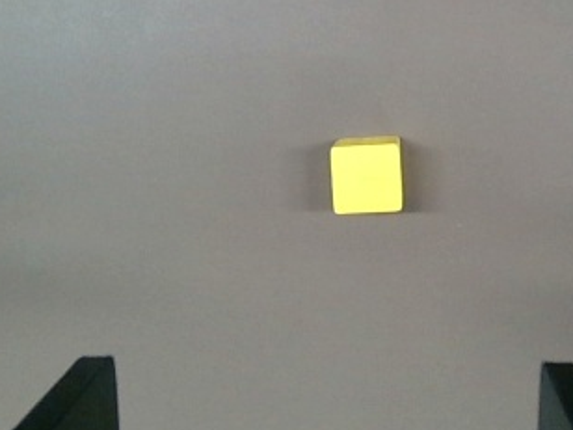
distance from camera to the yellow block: 52cm
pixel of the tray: Tray not visible
